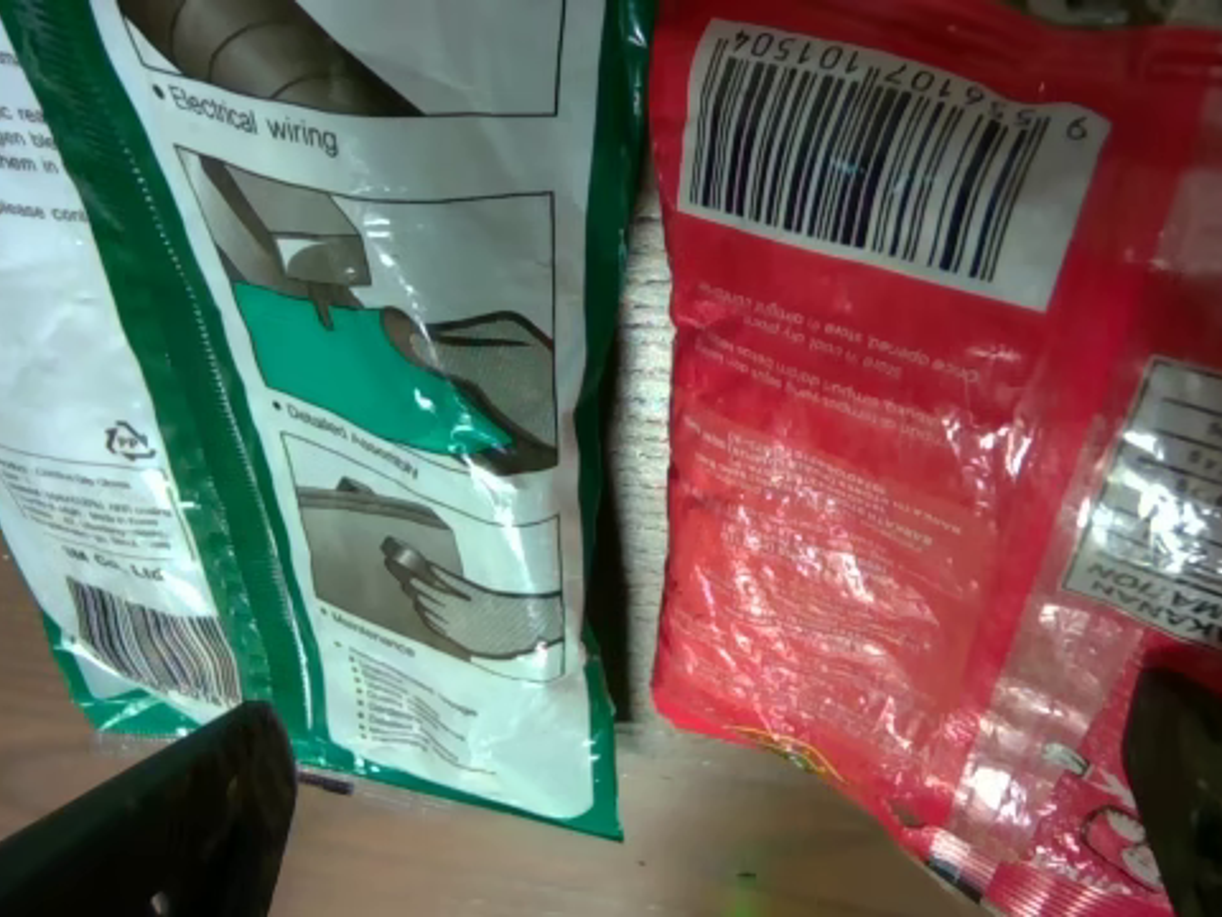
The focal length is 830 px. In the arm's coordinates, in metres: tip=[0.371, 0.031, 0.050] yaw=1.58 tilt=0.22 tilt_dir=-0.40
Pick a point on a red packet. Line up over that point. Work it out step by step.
Red packet: at (899, 561)
Spot straight below the gripper: (708, 555)
Offset right in the picture ≈ 0.025 m
Offset up in the picture ≈ 0.009 m
Picture right, in the arm's axes = (cos(yaw), sin(yaw)) = (cos(1.58), sin(1.58)) = (-0.009, 1.000)
Picture up, in the arm's axes = (-sin(yaw), cos(yaw)) = (-1.000, -0.009)
Move = offset right × picture right + offset up × picture up = 0.025 × (-0.009, 1.000) + 0.009 × (-1.000, -0.009) = (-0.009, 0.025) m
Target = tip + move = (0.371, 0.031) + (-0.009, 0.025) = (0.362, 0.056) m
Length of the move = √((-0.009)² + 0.025²) = 0.027 m
Lined up to begin with (within 0.02 m)? 0.027 ≥ 0.02, so no
